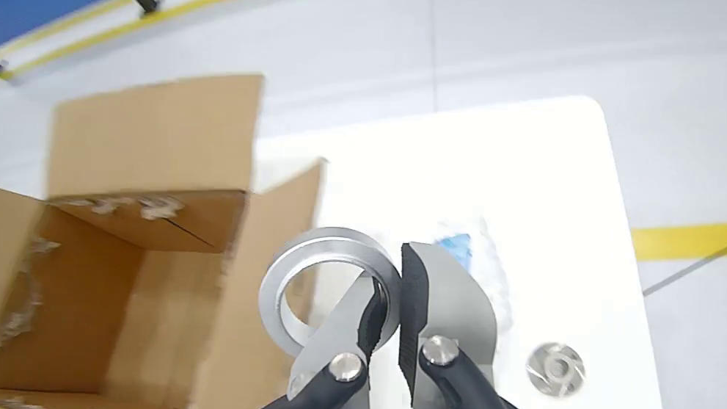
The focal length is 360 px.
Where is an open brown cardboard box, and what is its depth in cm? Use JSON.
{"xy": [76, 305], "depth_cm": 45.1}
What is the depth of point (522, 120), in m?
0.478
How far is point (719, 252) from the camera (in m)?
0.878
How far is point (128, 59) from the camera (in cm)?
177.1
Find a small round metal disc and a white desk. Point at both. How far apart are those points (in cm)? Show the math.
Small round metal disc: pixel (554, 370), depth ≈ 37.3 cm
White desk: pixel (568, 174), depth ≈ 43.9 cm
Offset in the image plane ≈ 22.6 cm
Depth offset = 43.9 − 37.3 = 6.6 cm
Total distance = √(offset in the image plane² + depth offset²) = √(22.6² + 6.6²) = 23.5 cm
